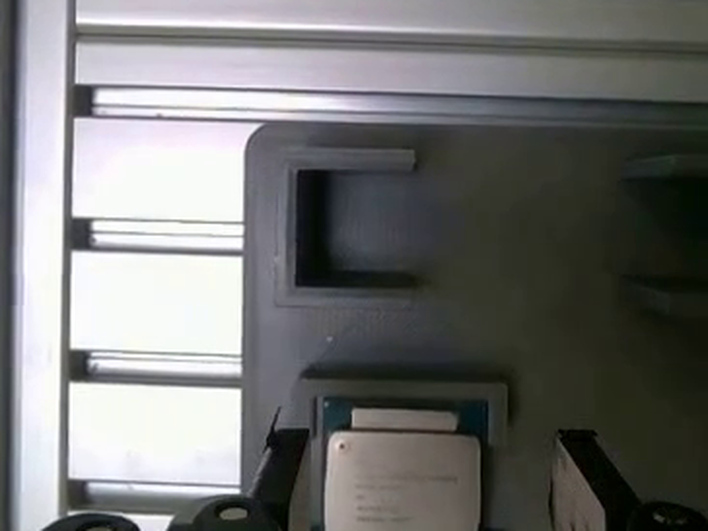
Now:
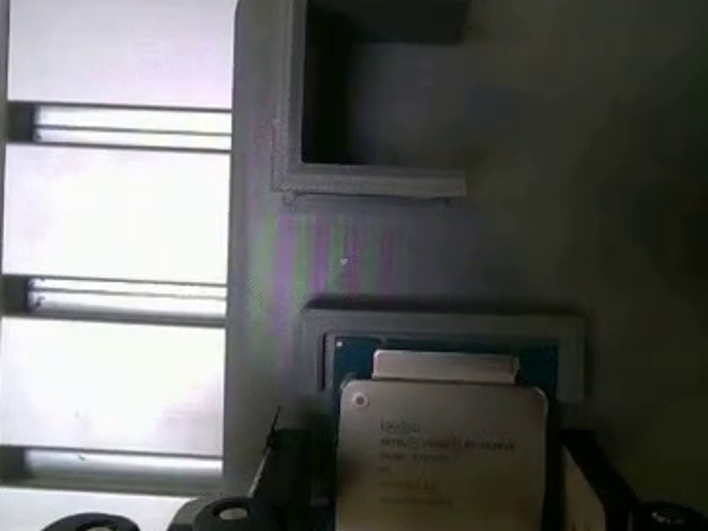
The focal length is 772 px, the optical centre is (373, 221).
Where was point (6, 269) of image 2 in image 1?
[73, 345]
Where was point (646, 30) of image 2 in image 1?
[553, 162]
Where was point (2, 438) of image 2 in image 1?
[71, 474]
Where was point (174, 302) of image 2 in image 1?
[200, 369]
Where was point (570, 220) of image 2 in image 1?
[498, 305]
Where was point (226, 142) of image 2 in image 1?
[240, 245]
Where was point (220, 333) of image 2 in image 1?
[237, 393]
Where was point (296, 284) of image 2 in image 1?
[293, 359]
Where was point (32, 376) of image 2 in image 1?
[93, 426]
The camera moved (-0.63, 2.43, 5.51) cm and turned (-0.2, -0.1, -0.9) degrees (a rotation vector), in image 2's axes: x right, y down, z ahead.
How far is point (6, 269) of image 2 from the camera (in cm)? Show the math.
In image 1: (73, 345)
Lens distortion: small
Corrected for the turn = (73, 345) rotated by (0.2, 0.1, 0.9) degrees = (73, 337)
Disparity in y = 337 - 269 = 68 px
Pixels from centre = 337 - 221 = 116 px
Depth = (focal length * move down - pixels from centre * move ahead) / disparity = (772 * 2.43 - 116 * 5.51) / 68 = (1875.96 - 639.16) / 68 = 1236.8 / 68 = 18.2 cm
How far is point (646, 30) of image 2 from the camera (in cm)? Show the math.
In image 1: (553, 162)
Lens distortion: small
Corrected for the turn = (553, 162) rotated by (0.2, 0.1, 0.9) degrees = (555, 162)
Disparity in y = 162 - 30 = 132 px
Pixels from centre = 162 - 221 = -59 px
Depth = (focal length * move down - pixels from centre * move ahead) / disparity = (772 * 2.43 - (-59) * 5.51) / 132 = (1875.96 - (-325.09)) / 132 = 2201.05 / 132 = 16.7 cm
